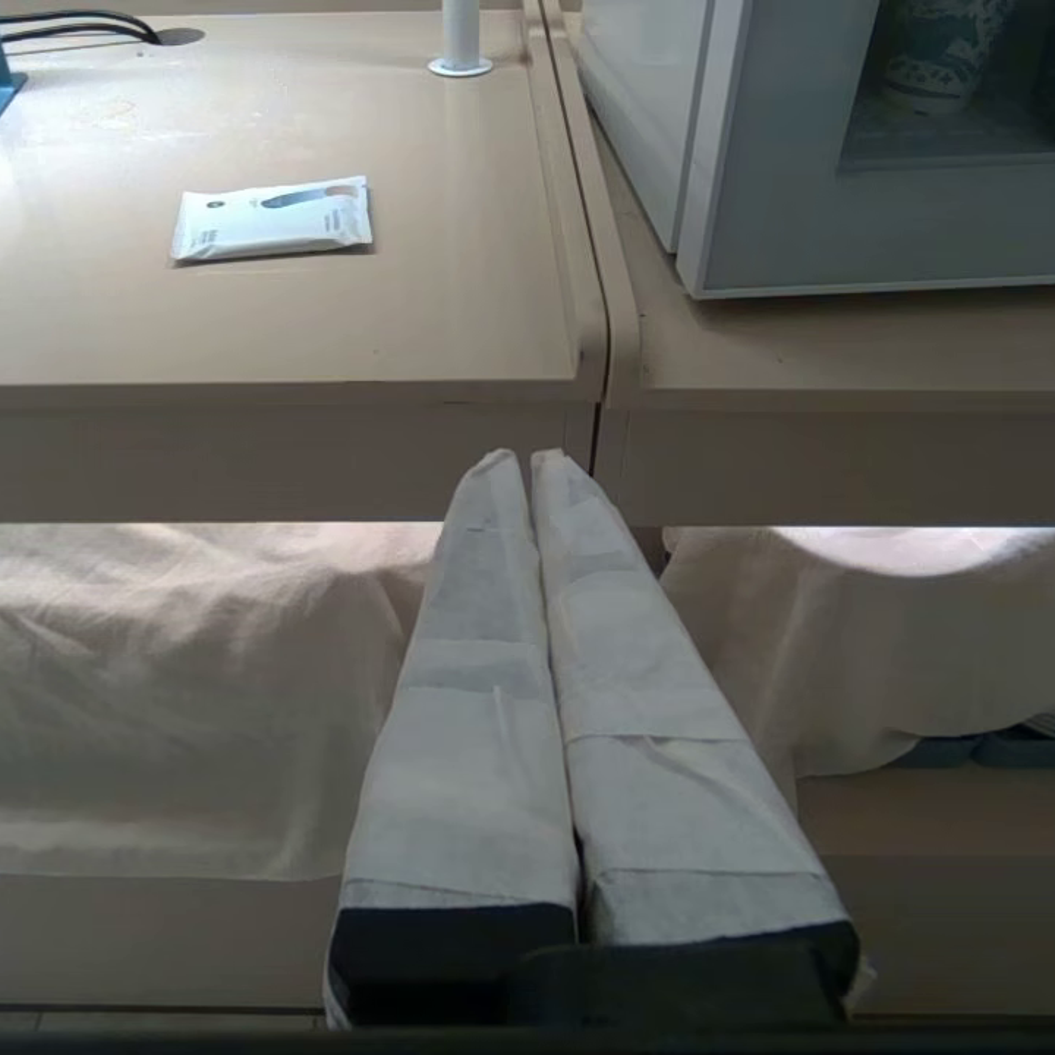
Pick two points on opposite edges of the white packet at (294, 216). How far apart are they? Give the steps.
True size ≈ 12.3 cm
Edges: (176, 228), (368, 210)
Apparent size = √((368 − 176)² + (228 − 210)²) = 193 px
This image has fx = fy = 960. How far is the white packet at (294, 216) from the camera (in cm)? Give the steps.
Distance from the camera = focal length × true size / apparent size = 960 × 12.3 / 193 = 61.2 cm
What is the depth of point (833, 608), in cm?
76.4
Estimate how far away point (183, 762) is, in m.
0.847
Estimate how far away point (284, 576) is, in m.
0.796
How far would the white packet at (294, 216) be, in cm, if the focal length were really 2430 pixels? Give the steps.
Distance from the camera = focal length × true size / apparent size = 2430 × 12.3 / 193 = 154.9 cm
